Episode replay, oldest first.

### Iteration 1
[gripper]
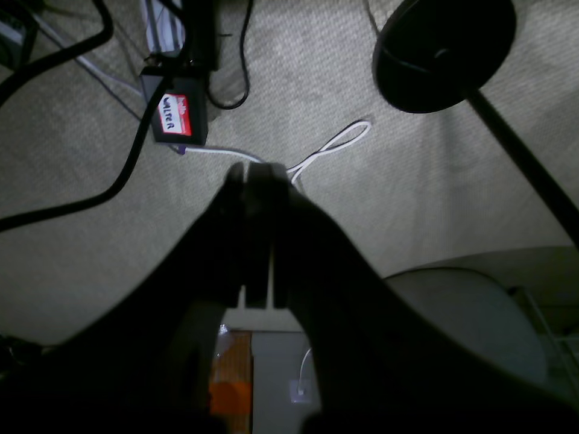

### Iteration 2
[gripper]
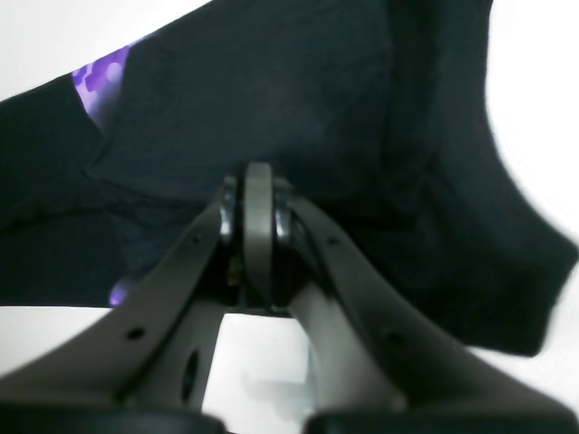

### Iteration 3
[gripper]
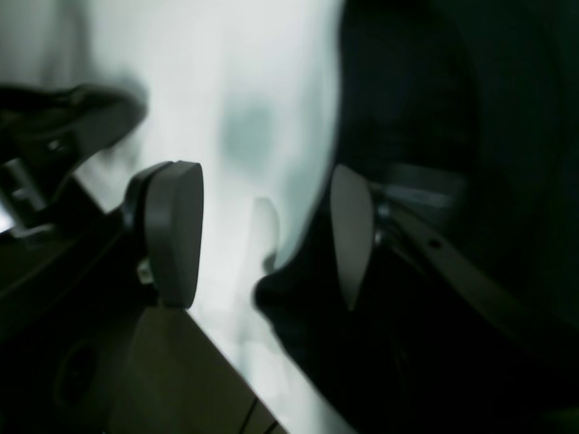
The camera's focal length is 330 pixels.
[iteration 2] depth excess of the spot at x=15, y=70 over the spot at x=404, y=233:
0.108 m
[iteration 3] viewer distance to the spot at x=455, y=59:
0.170 m
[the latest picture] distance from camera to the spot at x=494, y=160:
0.172 m
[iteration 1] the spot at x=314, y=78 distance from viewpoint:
0.595 m
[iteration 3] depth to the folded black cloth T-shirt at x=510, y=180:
0.171 m
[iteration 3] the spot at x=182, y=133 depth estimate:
0.238 m
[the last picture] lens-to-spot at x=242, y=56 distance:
0.212 m
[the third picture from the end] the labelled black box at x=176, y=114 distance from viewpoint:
0.547 m
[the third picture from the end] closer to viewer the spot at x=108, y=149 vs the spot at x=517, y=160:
the spot at x=517, y=160
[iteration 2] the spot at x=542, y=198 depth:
0.151 m
